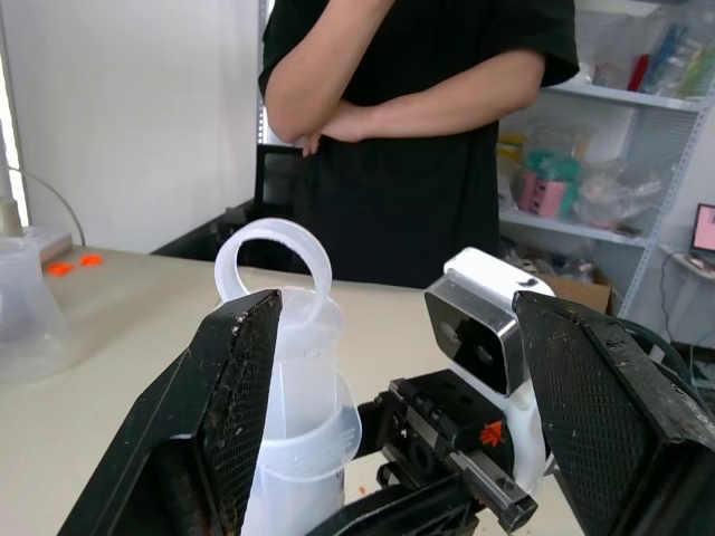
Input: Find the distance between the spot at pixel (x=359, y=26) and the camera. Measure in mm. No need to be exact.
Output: 560 mm
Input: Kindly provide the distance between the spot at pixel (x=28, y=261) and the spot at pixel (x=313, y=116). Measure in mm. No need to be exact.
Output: 404 mm
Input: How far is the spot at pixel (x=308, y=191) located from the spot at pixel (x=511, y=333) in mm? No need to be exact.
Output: 651 mm
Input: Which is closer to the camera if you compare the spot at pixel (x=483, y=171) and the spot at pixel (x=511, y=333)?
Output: the spot at pixel (x=511, y=333)
